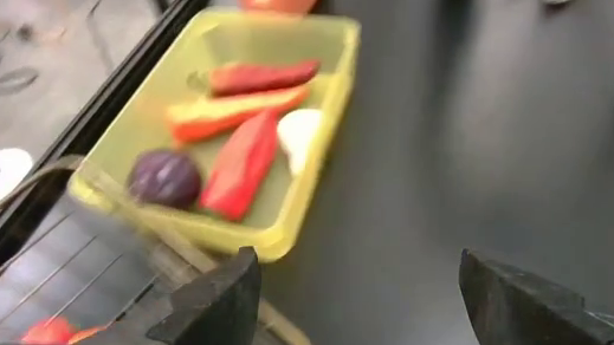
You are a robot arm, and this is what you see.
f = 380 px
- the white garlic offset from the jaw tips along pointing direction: 26.0 cm
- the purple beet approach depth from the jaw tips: 20.9 cm
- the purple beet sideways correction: left by 14.8 cm
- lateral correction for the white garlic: left
